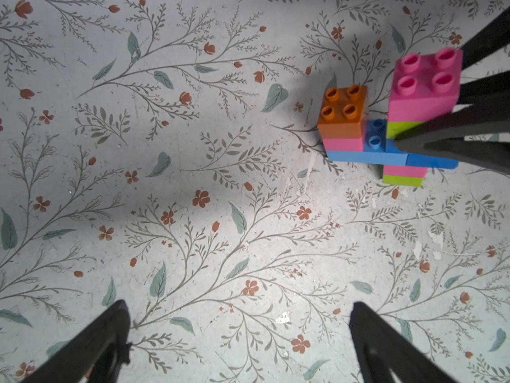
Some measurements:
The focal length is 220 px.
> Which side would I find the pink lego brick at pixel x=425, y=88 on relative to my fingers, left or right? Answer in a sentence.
The lateral correction needed for the pink lego brick at pixel x=425, y=88 is to the right.
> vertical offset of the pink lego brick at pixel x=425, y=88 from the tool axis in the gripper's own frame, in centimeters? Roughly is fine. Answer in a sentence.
The up/down offset of the pink lego brick at pixel x=425, y=88 from the tool axis, in the tool frame, is 8 centimeters up.
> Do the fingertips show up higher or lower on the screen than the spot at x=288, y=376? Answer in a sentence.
The fingertips are higher in the image.
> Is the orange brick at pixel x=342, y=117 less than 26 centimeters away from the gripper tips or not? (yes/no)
yes
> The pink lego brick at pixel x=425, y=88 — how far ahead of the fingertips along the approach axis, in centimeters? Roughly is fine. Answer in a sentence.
In the gripper's forward direction, the gap from the tips to the pink lego brick at pixel x=425, y=88 measures 7 centimeters.
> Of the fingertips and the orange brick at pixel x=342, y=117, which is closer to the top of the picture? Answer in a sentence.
The orange brick at pixel x=342, y=117 is nearer the top of the picture than the fingertips.
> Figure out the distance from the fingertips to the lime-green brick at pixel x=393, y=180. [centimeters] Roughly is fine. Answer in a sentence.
The lime-green brick at pixel x=393, y=180 lies roughly 19 centimeters from the fingertips.
